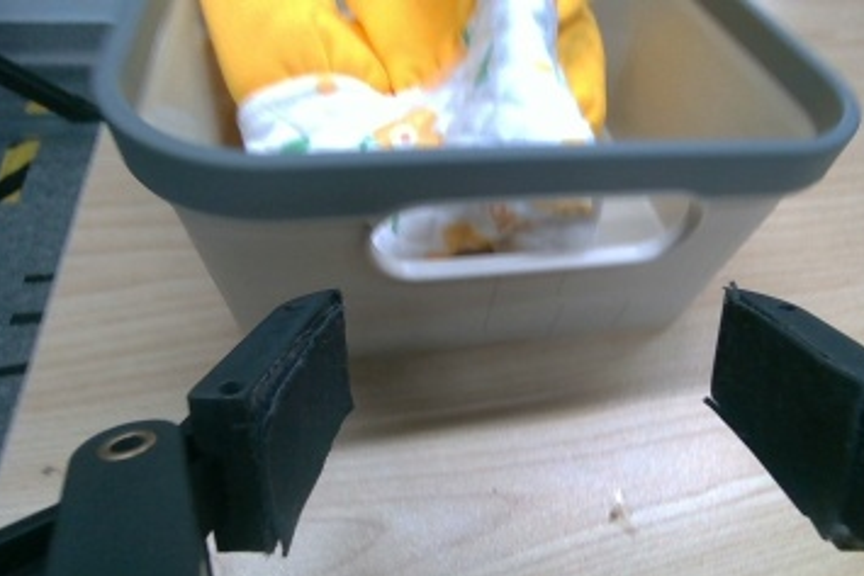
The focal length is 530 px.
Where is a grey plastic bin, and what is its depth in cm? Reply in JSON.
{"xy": [733, 113], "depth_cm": 19.0}
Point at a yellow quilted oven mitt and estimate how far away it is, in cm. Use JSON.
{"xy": [281, 40], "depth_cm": 17.6}
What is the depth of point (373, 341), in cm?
17.0
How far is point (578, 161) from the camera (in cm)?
11.5
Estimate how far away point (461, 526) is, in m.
0.152
